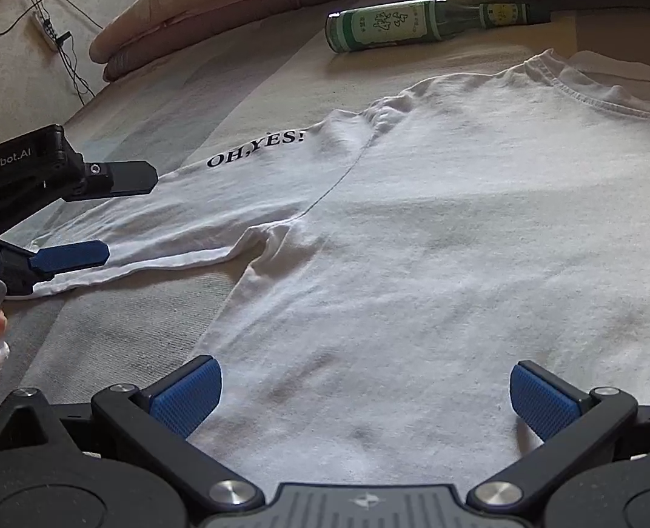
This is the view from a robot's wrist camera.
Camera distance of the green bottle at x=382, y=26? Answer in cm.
43.0 cm
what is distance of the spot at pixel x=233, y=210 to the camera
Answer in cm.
32.0 cm
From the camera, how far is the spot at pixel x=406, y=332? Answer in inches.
7.5 in
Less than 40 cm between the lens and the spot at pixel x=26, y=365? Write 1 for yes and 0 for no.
1
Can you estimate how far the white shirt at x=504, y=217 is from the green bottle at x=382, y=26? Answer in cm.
31.8 cm
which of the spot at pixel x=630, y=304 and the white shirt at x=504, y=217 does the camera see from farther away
the white shirt at x=504, y=217
